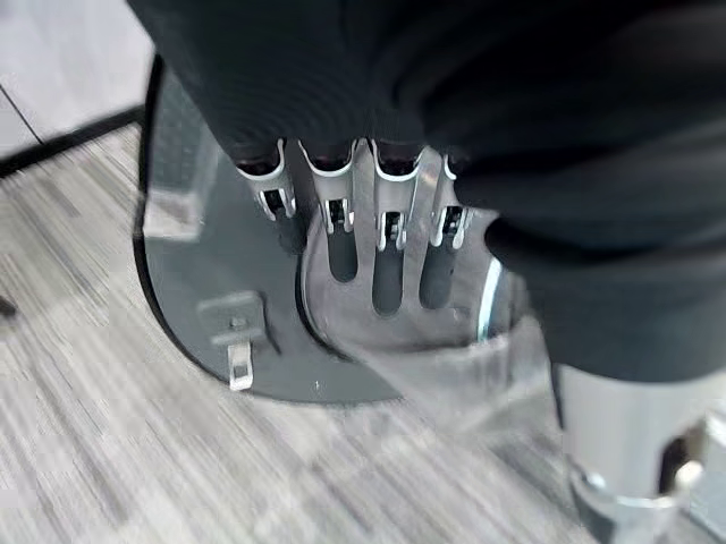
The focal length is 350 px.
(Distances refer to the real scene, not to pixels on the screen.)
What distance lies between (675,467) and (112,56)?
1.11 meters

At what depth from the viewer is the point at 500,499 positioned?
1.687 feet

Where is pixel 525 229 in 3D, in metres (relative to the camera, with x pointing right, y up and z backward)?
(0.029, 0.012, -0.068)

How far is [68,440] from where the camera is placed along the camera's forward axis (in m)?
0.52

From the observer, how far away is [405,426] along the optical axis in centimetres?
56.3

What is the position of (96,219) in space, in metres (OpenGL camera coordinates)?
(-0.575, 0.154, -0.748)

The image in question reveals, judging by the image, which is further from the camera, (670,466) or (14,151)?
(14,151)

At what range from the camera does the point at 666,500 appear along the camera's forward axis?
0.09 metres

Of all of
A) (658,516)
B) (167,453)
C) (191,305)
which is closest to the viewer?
(658,516)

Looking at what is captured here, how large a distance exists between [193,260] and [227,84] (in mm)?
184

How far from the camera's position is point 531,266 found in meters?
0.07

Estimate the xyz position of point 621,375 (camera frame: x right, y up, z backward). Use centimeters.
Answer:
(4.8, -1.6, -7.0)

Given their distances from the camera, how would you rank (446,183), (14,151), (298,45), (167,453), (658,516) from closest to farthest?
1. (298,45)
2. (658,516)
3. (446,183)
4. (167,453)
5. (14,151)

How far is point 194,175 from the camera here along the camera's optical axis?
0.596 feet

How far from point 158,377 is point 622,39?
26.57 inches

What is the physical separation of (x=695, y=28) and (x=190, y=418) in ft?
2.09

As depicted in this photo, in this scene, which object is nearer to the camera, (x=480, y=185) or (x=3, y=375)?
(x=480, y=185)

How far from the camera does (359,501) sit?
0.50m

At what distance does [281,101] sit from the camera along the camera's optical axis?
74 millimetres

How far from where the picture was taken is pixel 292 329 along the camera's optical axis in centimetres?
28.3

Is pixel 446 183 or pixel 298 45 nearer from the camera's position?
pixel 298 45

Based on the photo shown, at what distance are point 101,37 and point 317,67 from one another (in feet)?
3.36

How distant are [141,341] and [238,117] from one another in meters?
0.65
